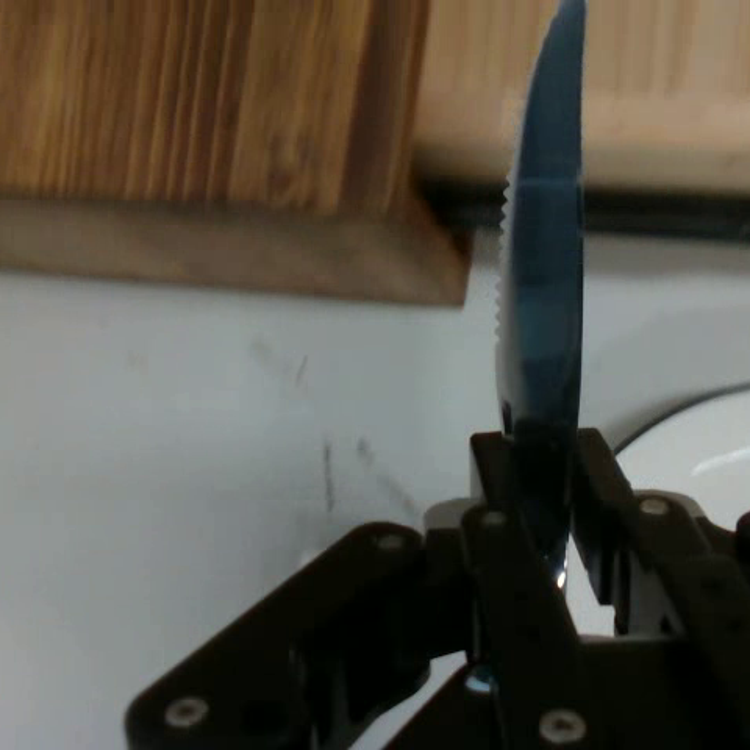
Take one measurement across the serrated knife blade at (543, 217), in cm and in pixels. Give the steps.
True size ≈ 1.4 cm
Edges: (504, 216), (584, 219)
Size in pixels = √((584 − 504)² + (219 − 216)²) = 80 px
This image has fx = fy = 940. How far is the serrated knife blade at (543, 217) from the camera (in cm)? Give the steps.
Distance from the camera = focal length × true size / size in pixels = 940 × 1.4 / 80 = 16.4 cm
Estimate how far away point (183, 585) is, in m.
0.409
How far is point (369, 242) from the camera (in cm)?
29.5
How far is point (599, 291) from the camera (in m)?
0.385
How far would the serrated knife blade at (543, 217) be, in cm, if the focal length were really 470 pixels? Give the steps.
Distance from the camera = focal length × true size / size in pixels = 470 × 1.4 / 80 = 8.2 cm
